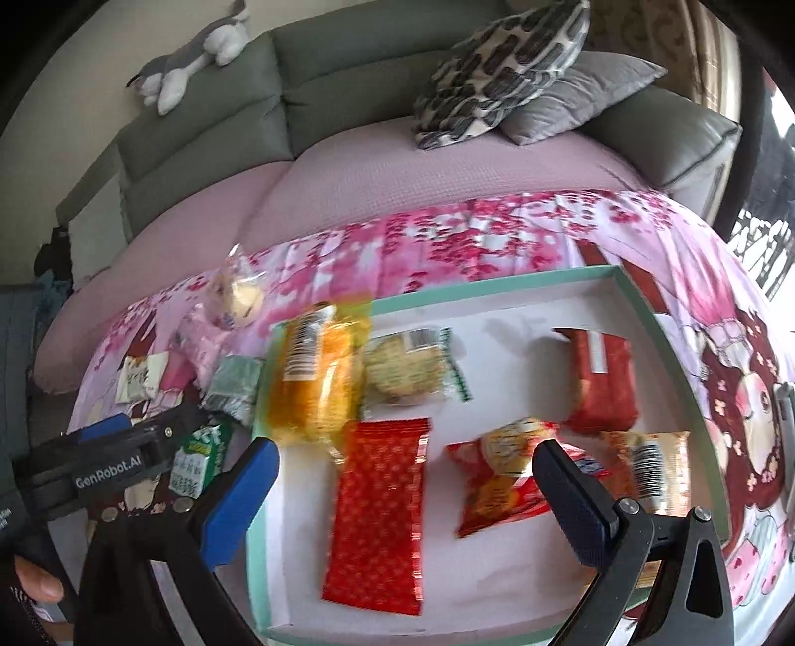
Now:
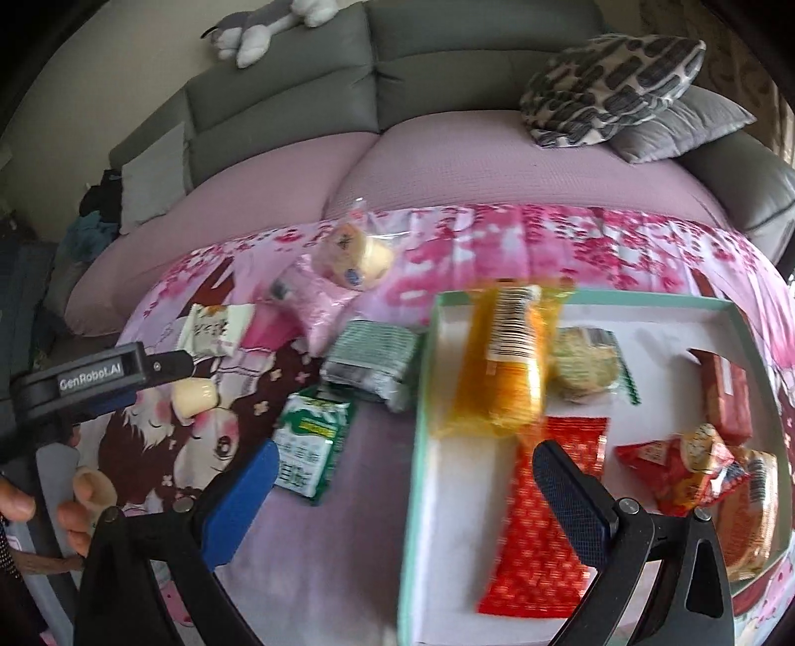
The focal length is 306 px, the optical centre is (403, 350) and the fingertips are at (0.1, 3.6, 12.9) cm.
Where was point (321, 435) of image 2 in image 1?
[201, 453]
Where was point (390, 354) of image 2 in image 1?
[242, 382]
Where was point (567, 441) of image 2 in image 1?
[382, 444]
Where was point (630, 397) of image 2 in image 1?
[460, 394]
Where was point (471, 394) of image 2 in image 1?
[276, 410]
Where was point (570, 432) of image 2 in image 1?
[388, 435]
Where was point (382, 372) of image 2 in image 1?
[237, 398]
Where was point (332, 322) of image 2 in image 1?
[213, 361]
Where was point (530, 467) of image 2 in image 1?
[348, 470]
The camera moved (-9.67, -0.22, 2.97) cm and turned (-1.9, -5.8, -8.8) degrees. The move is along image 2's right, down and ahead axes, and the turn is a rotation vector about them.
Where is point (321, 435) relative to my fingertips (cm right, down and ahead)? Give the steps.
In image 1: (201, 453)
Lens distortion: too large to triangulate
Depth by eye ≈ 17.8 cm
Right of the camera ≈ -5.0 cm
Down from the camera ≈ 5.2 cm
Offset = (right, down, depth) − fingertips = (-5.0, 5.2, 17.8) − (0.1, 3.6, 12.9) = (-5.1, 1.6, 4.9) cm
Would closing now pinch that exact spot? no
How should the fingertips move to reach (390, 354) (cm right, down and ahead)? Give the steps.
In image 1: (242, 382)
Lens distortion: too large to triangulate
Depth by eye ≈ 19.5 cm
Right of the camera = (x − centre x) × depth ÷ focal length = (390 − 403) × 19.5 ÷ 306 = -0.8 cm
Down from the camera = (y − centre y) × depth ÷ focal length = (354 − 350) × 19.5 ÷ 306 = 0.3 cm
Offset = (right, down, depth) − fingertips = (-0.8, 0.3, 19.5) − (0.1, 3.6, 12.9) = (-0.9, -3.3, 6.6) cm
Would closing now pinch that exact spot? no
